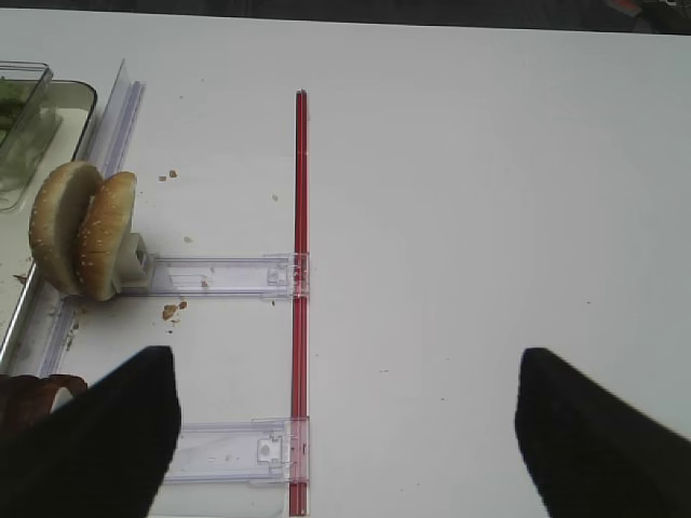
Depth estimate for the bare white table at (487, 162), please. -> Estimated at 51.3 cm.
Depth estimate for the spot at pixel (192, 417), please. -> Estimated at 34.0 cm.
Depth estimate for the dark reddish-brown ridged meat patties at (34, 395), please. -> Estimated at 28.1 cm.
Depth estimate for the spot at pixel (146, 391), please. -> Estimated at 10.1 cm.
